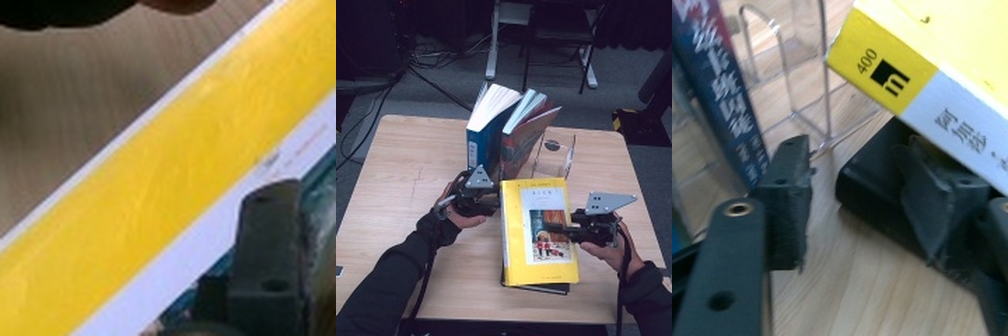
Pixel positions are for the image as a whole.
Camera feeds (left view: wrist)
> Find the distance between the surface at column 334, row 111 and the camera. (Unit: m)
0.134
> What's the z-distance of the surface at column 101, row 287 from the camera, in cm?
15.5
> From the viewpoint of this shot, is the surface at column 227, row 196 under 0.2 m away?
Yep.
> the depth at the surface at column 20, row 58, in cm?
41.4
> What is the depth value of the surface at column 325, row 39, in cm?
15.5
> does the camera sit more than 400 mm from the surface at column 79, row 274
Nope.
